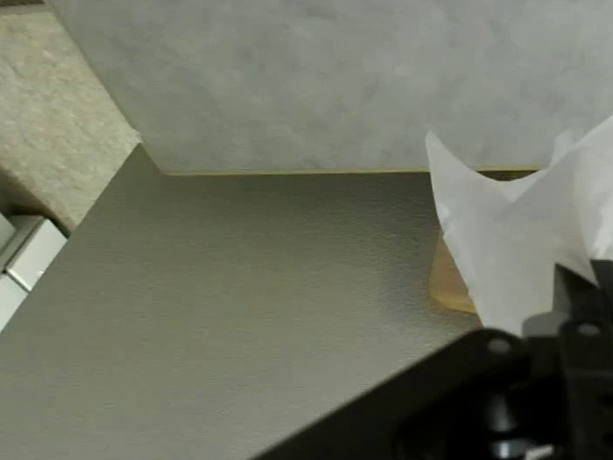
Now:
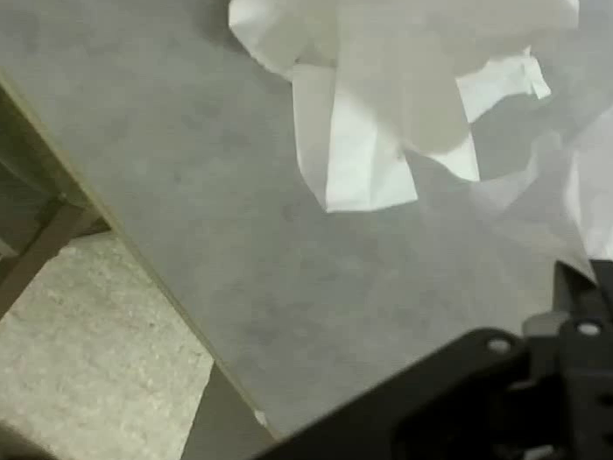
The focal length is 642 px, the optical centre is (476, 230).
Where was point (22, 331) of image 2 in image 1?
[21, 87]
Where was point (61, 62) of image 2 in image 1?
out of view
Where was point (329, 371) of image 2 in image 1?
[190, 100]
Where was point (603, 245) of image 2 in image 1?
moved
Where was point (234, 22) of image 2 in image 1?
out of view
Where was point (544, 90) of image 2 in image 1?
out of view
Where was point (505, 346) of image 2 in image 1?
on the gripper
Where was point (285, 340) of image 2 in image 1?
[148, 60]
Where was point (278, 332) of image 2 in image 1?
[141, 51]
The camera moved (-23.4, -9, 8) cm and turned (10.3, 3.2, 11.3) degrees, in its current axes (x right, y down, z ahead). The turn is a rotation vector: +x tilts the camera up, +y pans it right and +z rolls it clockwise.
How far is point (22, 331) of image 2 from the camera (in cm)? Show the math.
Same point in image 1: (21, 87)
Lens distortion: small
Without the rotation = (21, 87) rotated by (-10.3, -3.2, -11.3) degrees = (-38, 298)
Shift in x = -38 - 22 = -60 px
Pixels from centre = -38 - 476 = -514 px
Depth = (focal length * move right - pixels from centre * move ahead) / shift = (642 * (-23.4) - (-514) * 8) / (-60) = (-15022.8 - (-4112)) / (-60) = -10910.8 / (-60) = 181.8 cm
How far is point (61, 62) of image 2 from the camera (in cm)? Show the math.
Same point in image 1: out of view, so can't triangulate
Estimated depth: about 44.8 cm
